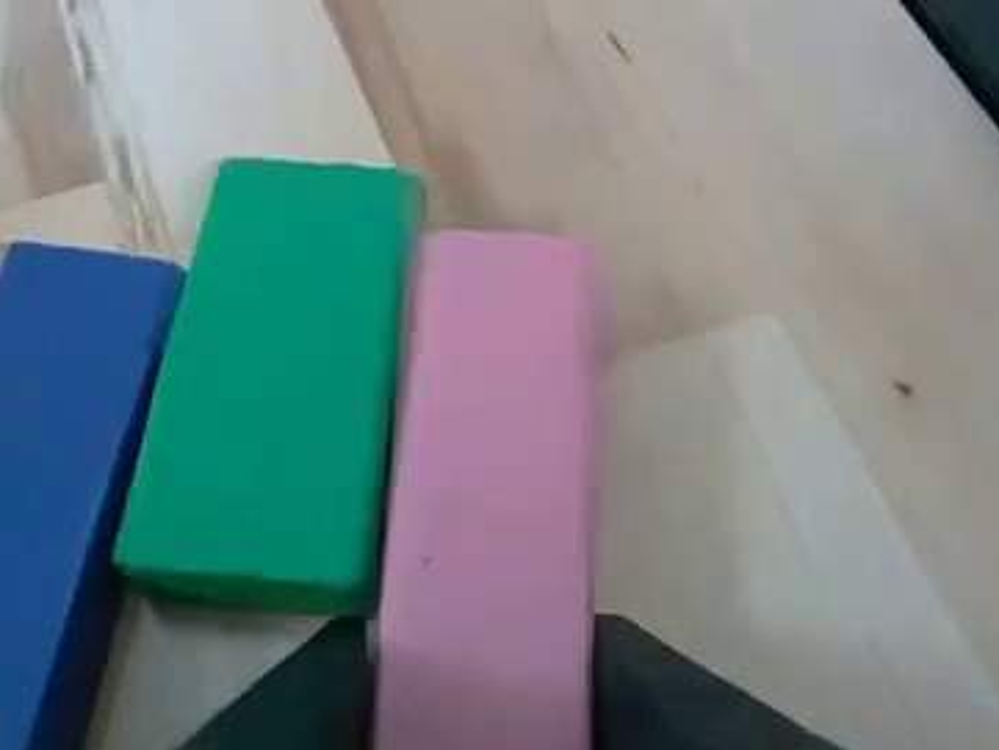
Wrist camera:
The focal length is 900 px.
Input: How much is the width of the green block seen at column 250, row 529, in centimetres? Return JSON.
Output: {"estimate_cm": 2.7}
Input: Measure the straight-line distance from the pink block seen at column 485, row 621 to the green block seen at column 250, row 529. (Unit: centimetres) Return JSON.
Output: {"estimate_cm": 2.8}
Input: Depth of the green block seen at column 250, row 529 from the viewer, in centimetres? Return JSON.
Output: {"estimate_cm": 9.9}
